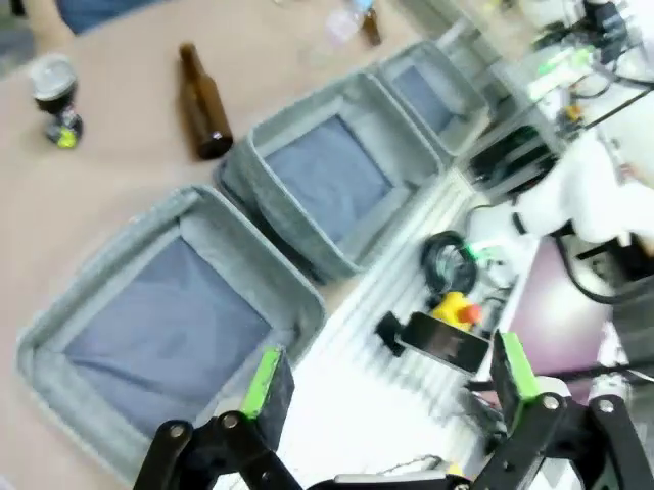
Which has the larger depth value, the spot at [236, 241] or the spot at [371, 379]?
the spot at [371, 379]
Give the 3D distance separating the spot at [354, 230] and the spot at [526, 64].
74.3 inches
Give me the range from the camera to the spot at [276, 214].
17.3 inches
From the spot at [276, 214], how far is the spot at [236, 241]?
2.3 inches
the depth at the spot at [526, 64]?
66.9 inches
